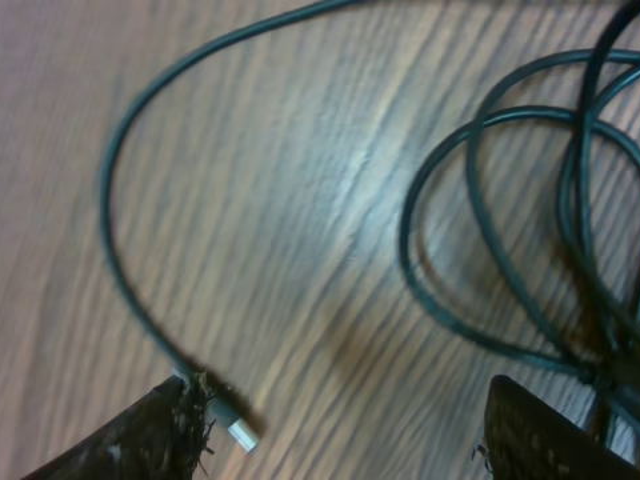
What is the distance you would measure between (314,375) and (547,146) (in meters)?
0.13

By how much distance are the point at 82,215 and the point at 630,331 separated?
238 millimetres

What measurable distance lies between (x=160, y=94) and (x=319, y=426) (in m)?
0.16

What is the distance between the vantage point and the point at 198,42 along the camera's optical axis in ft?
0.64

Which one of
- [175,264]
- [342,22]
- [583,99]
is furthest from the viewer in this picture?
[175,264]

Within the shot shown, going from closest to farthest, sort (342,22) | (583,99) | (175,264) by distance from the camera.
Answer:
(583,99) → (342,22) → (175,264)

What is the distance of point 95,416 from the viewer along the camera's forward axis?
21.6cm

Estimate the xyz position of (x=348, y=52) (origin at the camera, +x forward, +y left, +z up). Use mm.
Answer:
(175, -12, 77)

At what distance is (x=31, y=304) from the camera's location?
0.735 feet

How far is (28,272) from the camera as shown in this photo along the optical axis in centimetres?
22.4

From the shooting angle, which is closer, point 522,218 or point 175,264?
point 522,218

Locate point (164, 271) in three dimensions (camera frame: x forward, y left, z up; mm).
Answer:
(202, 70, -14)

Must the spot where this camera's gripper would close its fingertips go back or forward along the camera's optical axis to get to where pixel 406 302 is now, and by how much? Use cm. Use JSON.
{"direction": "forward", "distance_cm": 7.8}

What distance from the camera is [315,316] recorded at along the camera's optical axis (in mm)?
183

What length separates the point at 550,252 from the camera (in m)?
0.16

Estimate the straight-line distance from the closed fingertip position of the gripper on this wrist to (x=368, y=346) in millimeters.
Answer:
84

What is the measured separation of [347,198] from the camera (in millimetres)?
178

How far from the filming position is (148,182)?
0.666 feet

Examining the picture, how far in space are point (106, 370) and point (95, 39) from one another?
0.511 feet

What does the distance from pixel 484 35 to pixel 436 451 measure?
165 mm

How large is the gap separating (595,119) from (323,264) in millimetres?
117

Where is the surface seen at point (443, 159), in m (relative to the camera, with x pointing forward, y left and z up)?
(0.167, -0.049, 0.032)

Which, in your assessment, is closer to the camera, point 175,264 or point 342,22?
point 342,22

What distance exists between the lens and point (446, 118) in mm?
166

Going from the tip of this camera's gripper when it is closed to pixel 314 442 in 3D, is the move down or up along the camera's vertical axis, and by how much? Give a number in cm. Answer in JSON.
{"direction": "down", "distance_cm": 5.2}

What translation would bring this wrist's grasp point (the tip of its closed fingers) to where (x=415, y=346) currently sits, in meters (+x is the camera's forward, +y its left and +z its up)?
(0.077, -0.032, -0.008)

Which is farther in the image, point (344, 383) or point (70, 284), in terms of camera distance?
point (70, 284)
